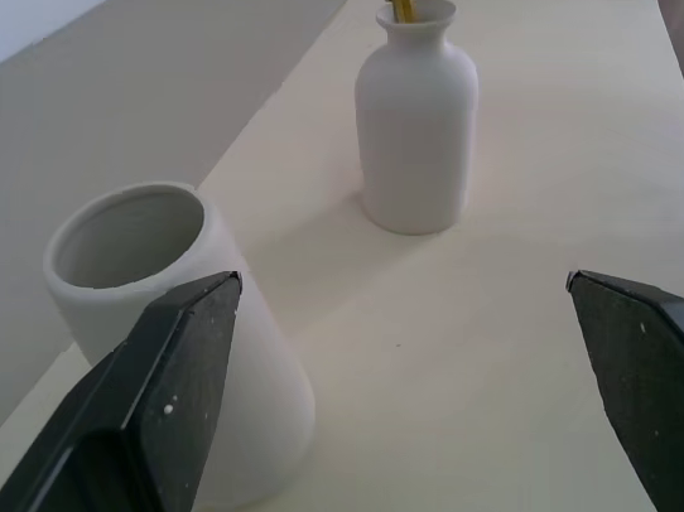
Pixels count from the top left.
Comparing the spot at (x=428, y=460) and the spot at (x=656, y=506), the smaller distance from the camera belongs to the spot at (x=656, y=506).
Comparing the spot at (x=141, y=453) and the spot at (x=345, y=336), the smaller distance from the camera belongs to the spot at (x=141, y=453).
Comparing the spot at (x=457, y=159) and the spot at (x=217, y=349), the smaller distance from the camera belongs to the spot at (x=217, y=349).
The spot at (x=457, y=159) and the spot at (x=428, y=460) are 17.9 centimeters apart.
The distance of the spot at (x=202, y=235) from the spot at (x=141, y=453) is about 9.9 centimeters.
